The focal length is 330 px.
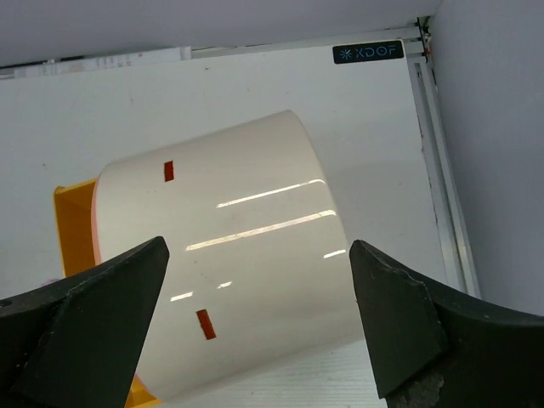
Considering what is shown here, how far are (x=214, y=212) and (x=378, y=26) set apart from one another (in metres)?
0.501

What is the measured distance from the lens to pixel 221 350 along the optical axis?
0.752 ft

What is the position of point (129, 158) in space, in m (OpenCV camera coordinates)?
(-0.120, -0.042, 0.278)

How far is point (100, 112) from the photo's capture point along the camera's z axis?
21.46 inches

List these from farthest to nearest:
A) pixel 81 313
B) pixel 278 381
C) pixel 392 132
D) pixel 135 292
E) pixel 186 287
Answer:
pixel 392 132, pixel 278 381, pixel 186 287, pixel 135 292, pixel 81 313

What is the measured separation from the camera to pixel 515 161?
1.249 feet

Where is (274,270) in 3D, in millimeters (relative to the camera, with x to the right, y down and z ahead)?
(1, 41, 221)

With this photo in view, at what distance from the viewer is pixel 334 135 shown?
50.2cm

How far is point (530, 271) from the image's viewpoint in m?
0.372

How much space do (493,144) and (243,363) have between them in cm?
39.9

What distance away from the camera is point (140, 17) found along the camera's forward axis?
511 mm

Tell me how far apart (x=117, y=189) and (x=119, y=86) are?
392mm

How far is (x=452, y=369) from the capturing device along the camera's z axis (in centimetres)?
6.7

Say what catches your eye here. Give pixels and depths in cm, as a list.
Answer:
- drum (229, 272): 22.0 cm
- metal rail (438, 170): 49.8 cm

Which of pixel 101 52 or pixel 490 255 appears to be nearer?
pixel 490 255

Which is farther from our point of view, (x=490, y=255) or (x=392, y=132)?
(x=392, y=132)

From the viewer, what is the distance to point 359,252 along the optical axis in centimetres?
13.5

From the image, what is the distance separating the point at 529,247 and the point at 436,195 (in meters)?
0.139
